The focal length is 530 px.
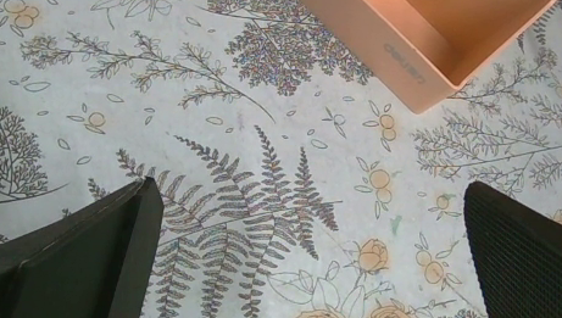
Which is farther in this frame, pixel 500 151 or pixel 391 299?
pixel 500 151

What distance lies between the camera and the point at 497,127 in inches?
13.30

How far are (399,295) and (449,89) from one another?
0.117 meters

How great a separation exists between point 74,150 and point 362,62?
0.559ft

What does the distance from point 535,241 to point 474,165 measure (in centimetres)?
23.9

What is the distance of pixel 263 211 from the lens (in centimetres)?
27.7

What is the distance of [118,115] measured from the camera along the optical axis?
0.880 feet

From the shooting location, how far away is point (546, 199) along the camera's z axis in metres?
0.335

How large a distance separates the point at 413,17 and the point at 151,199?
252mm

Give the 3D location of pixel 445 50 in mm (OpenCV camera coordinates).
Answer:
(110, -72, 338)

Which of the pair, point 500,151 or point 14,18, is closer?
point 14,18

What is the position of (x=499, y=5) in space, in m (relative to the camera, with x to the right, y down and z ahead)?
(0.129, -0.090, 0.295)

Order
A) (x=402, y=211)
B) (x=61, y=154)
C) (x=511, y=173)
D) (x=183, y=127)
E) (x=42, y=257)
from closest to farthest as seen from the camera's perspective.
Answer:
(x=42, y=257), (x=61, y=154), (x=183, y=127), (x=402, y=211), (x=511, y=173)

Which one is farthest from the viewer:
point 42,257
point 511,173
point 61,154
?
point 511,173

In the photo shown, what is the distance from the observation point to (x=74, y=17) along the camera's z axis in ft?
0.901

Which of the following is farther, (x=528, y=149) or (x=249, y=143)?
(x=528, y=149)

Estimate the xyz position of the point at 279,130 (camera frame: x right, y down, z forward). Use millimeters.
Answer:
(0, -16, 292)

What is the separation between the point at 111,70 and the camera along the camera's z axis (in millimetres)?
273

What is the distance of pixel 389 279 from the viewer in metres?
0.288

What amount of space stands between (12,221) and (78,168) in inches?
1.39

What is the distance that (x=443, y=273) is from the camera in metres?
0.298

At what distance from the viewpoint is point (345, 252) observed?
0.285 meters

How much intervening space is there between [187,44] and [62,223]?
192 mm
